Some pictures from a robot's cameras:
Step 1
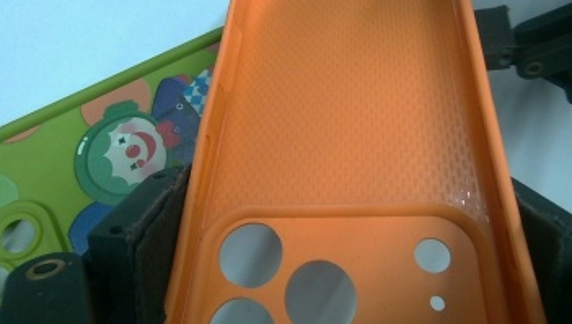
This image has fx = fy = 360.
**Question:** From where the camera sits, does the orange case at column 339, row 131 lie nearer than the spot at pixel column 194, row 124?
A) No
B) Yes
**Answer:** B

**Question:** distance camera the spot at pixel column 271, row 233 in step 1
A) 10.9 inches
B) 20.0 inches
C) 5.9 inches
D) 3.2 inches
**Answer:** C

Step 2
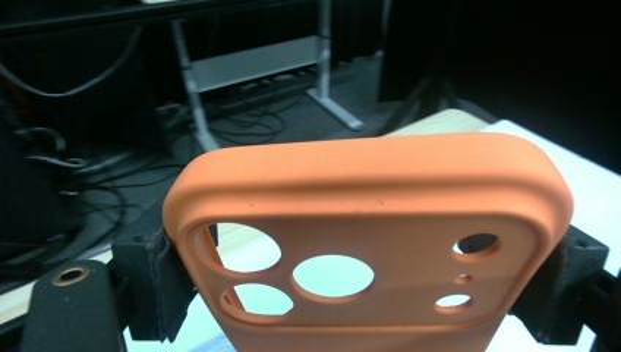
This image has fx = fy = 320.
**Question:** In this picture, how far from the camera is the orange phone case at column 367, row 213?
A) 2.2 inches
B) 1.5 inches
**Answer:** A

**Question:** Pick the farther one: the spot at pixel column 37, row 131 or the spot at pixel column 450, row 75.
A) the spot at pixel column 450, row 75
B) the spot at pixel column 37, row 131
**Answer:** A

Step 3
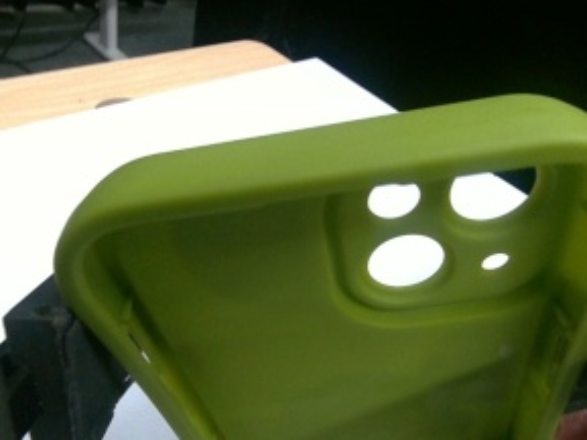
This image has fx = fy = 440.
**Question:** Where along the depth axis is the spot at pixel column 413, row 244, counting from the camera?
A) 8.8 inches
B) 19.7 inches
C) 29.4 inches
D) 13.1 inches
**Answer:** D

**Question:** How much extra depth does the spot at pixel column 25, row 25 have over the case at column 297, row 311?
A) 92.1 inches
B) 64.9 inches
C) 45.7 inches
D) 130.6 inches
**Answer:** B

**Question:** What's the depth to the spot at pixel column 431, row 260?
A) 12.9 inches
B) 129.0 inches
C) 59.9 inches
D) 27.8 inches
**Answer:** A

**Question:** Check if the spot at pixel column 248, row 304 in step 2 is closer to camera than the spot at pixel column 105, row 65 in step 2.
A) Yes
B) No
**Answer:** A

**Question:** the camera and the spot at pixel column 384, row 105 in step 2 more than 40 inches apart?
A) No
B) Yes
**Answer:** B

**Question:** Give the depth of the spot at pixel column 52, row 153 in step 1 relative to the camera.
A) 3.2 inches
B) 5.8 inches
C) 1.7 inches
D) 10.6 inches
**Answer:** B

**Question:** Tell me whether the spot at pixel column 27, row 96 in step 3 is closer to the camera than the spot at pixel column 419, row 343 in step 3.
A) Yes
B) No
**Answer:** B

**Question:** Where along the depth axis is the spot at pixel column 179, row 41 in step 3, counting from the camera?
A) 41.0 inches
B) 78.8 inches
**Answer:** B

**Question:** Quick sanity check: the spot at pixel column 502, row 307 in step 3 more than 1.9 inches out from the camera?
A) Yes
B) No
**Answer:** A

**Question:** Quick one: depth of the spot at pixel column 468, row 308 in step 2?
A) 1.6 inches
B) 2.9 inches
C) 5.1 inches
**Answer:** B

